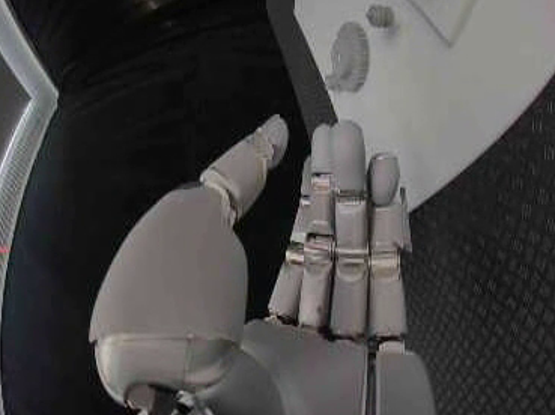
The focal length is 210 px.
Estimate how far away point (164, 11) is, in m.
1.04
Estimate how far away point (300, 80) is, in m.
0.38
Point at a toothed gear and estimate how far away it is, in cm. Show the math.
Pixel: (349, 53)
Endpoints: (344, 90), (356, 23)
Size in pixels = sqrt((356 - 344)^2 + (90 - 23)^2) = 68 px
Real size ≈ 5.9 cm
Distance from the camera = focal length * real size / size in pixels = 210 * 5.9 / 68 = 18.2 cm
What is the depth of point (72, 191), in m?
0.93
